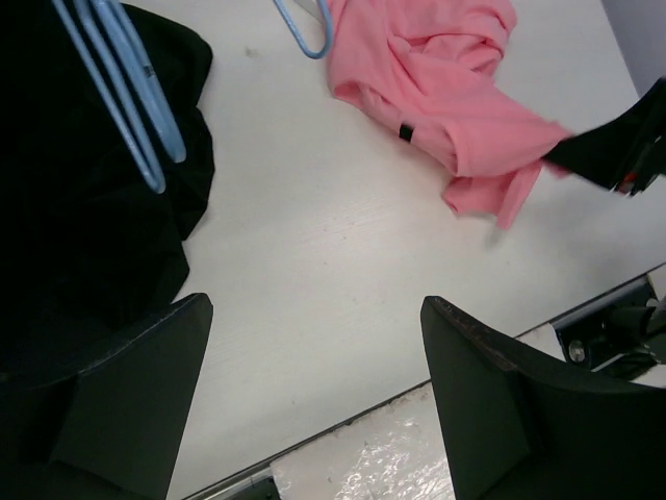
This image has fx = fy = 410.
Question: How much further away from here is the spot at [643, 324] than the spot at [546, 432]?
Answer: ~447 mm

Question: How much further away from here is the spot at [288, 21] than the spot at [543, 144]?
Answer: ~75 mm

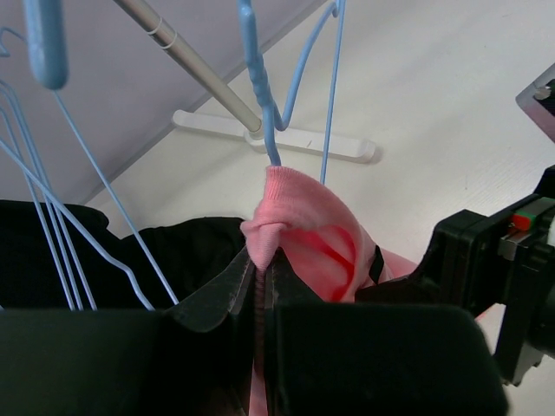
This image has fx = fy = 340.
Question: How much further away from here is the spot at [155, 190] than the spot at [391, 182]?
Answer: ~148 mm

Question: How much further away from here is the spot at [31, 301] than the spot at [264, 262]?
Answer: ~236 mm

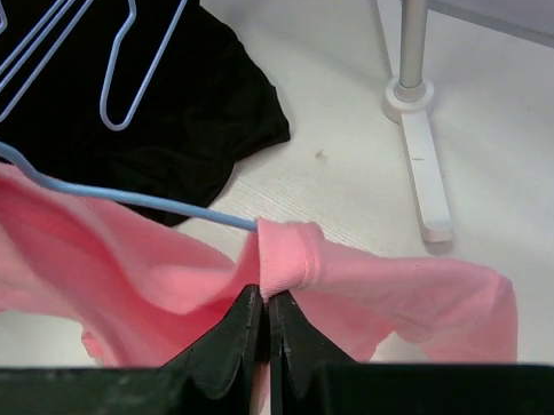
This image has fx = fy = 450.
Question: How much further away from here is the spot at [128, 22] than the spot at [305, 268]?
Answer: ~360 mm

